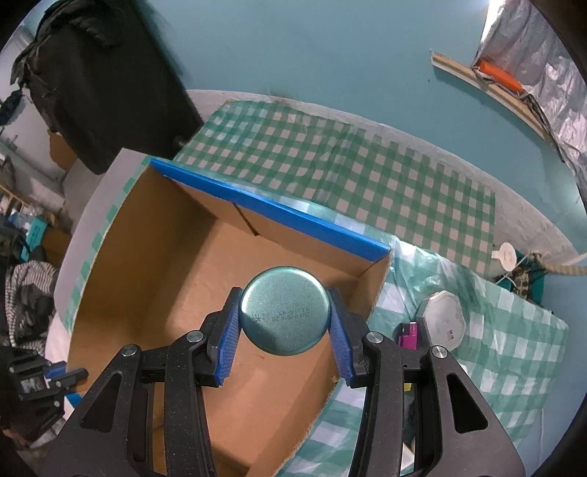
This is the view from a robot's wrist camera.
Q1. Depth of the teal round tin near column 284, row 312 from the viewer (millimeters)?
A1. 97

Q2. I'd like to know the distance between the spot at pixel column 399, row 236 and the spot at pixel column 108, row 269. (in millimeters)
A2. 646

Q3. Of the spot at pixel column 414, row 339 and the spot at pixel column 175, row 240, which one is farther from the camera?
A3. spot at pixel column 175, row 240

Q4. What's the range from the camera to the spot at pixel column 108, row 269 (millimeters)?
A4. 178

